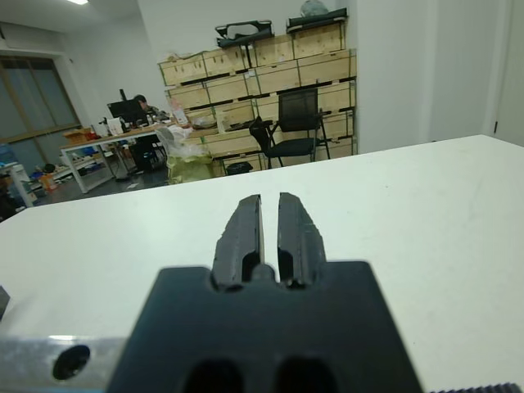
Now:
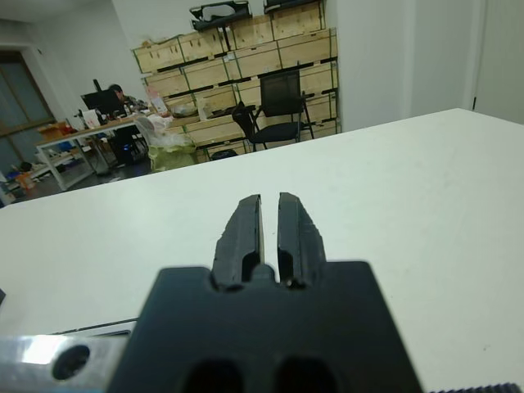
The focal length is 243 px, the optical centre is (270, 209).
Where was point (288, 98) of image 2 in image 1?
[305, 115]
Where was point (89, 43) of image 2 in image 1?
[118, 55]
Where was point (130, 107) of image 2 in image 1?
[153, 117]
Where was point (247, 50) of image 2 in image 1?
[268, 67]
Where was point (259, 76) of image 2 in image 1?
[277, 93]
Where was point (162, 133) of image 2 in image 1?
[181, 143]
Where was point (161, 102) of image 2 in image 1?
[182, 114]
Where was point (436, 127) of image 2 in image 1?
[458, 152]
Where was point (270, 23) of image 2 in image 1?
[291, 42]
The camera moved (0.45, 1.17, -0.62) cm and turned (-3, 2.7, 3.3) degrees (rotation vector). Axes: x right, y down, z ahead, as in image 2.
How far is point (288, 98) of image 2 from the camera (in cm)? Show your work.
Match in image 1: (305, 115)
Lens distortion: small
Without the rotation = (305, 115) rotated by (3, -2.7, -3.3) degrees = (288, 99)
Shift in y = 99 - 98 = 1 px, too small to triangulate
Depth by eye ≈ 238.7 cm
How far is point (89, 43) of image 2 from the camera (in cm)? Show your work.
Match in image 1: (118, 55)
Lens distortion: small
Without the rotation = (118, 55) rotated by (3, -2.7, -3.3) degrees = (86, 41)
Shift in x = 86 - 89 = -3 px, too small to triangulate
Depth by eye ≈ 361.6 cm
